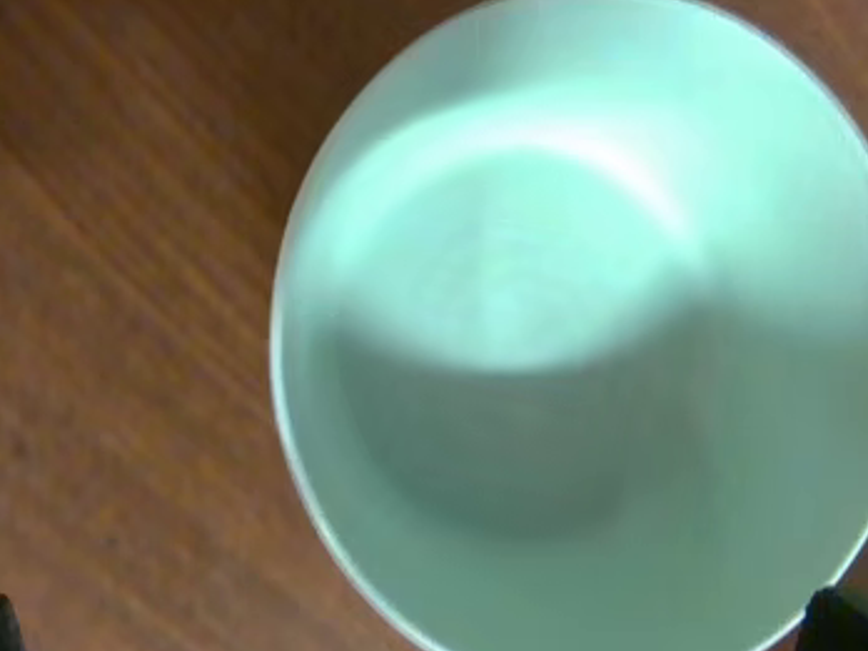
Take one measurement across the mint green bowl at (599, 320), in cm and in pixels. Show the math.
Actual size ~ 12.3 cm
Edges: (366, 594), (822, 88)
Apparent size = sqrt((822 - 366)**2 + (594 - 88)**2) = 681 px
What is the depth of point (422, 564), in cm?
16.2
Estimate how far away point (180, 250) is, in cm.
16.7
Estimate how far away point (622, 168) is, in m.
0.186
